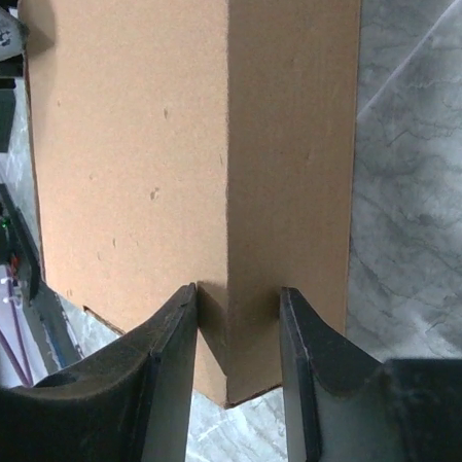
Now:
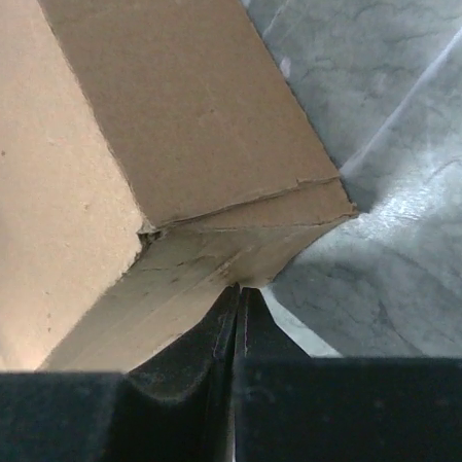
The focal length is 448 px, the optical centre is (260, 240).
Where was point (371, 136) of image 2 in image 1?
[358, 112]
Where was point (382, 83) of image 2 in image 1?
[368, 76]
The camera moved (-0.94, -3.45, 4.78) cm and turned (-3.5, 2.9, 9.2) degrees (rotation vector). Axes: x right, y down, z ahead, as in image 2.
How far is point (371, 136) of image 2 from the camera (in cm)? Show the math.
Same point in image 1: (358, 112)
Lens distortion: small
Corrected for the turn = (358, 112) rotated by (3.5, -2.9, -9.2) degrees = (312, 71)
Shift in y = 71 - 136 = -65 px
Pixels from centre = 71 - 240 = -169 px
Depth = (focal length * move down - pixels from centre * move ahead) / shift = (448 * (-3.45) - (-169) * 4.78) / (-65) = (-1545.6 - (-807.82)) / (-65) = -737.78 / (-65) = 11.4 cm
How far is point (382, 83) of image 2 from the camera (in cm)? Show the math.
Same point in image 1: (368, 76)
Lens distortion: small
Corrected for the turn = (368, 76) rotated by (3.5, -2.9, -9.2) degrees = (317, 32)
Shift in x = 317 - 382 = -65 px
Pixels from centre = 317 - 260 = 57 px
Depth = (focal length * move right - pixels from centre * move ahead) / shift = (448 * (-0.94) - 57 * 4.78) / (-65) = (-421.12 - 272.46) / (-65) = -693.58 / (-65) = 10.7 cm
